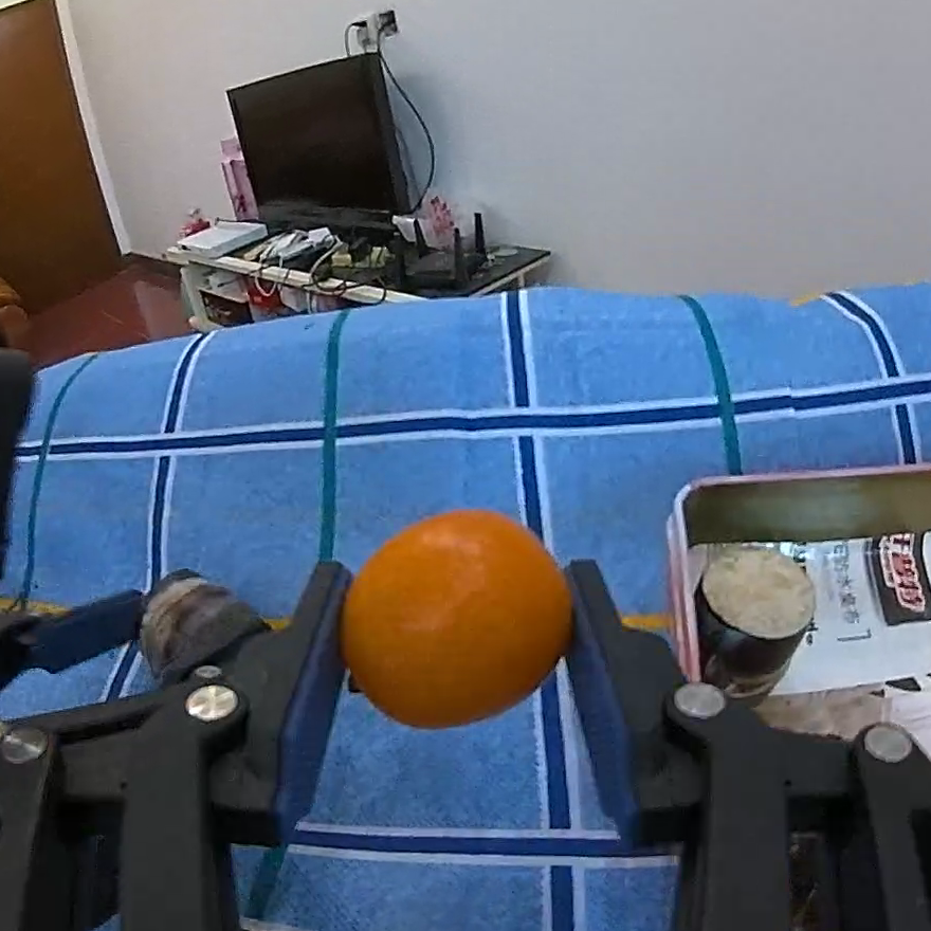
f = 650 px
**Does the orange at (455, 620) measure narrower than 7 centimeters?**
yes

**Direction in the image for moving the blue checked cloth at (455, 907) to the orange at (455, 620)? Answer up or down.**
up

